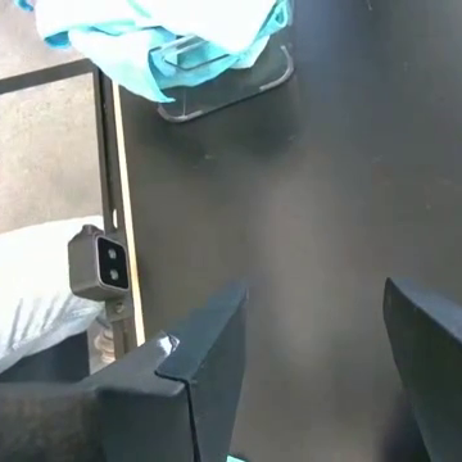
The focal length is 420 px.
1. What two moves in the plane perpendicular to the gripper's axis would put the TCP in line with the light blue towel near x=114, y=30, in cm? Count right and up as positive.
(-14.0, 8.6)
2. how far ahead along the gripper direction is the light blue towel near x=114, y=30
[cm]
24.6
